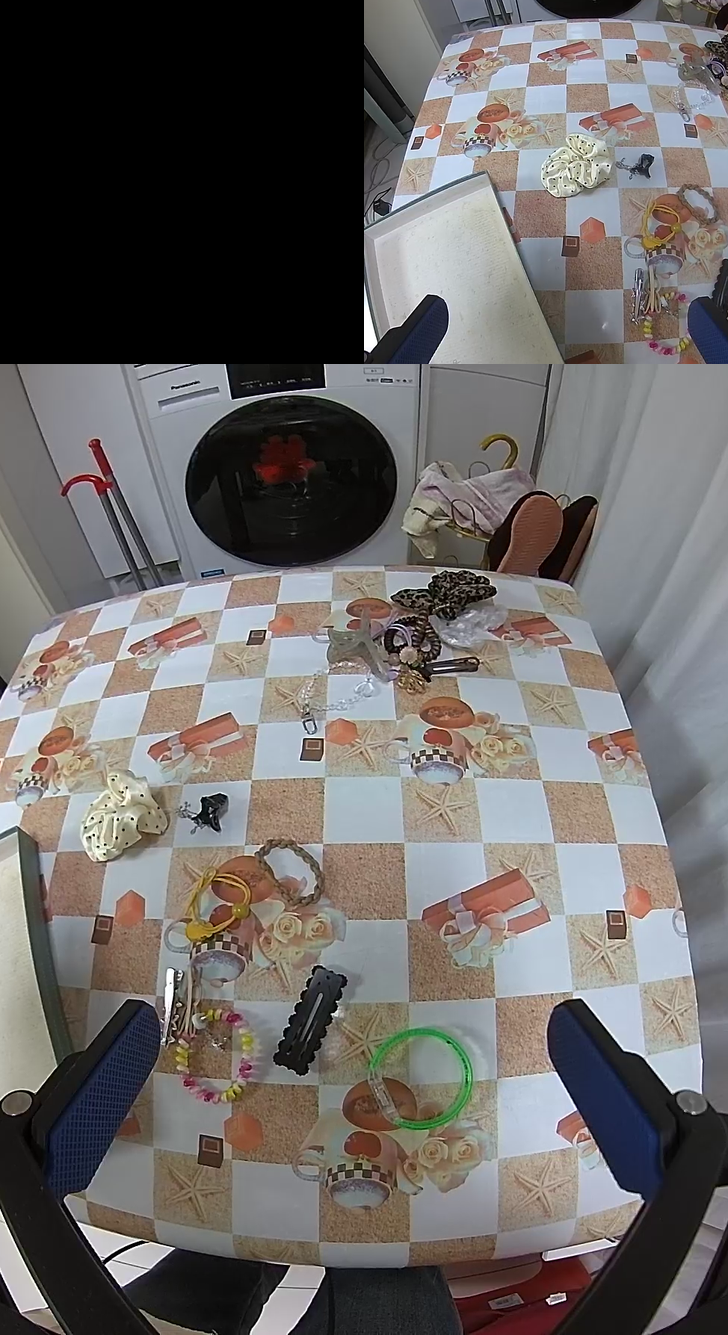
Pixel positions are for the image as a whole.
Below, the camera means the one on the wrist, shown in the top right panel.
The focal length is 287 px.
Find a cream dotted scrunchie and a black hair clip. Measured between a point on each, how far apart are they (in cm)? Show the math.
Cream dotted scrunchie: at (576, 169), depth ≈ 35.9 cm
Black hair clip: at (726, 281), depth ≈ 30.7 cm
Difference in the image plane ≈ 23.1 cm
Depth difference = 35.9 - 30.7 = 5.2 cm
Straight-line distance = sqrt(difference in the image plane^2 + depth difference^2) = sqrt(23.1^2 + 5.2^2) = 23.7 cm
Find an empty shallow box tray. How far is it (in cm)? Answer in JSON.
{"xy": [452, 269], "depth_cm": 33.5}
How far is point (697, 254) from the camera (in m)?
0.33
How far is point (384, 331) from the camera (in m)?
0.31
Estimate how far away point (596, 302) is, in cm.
31.7
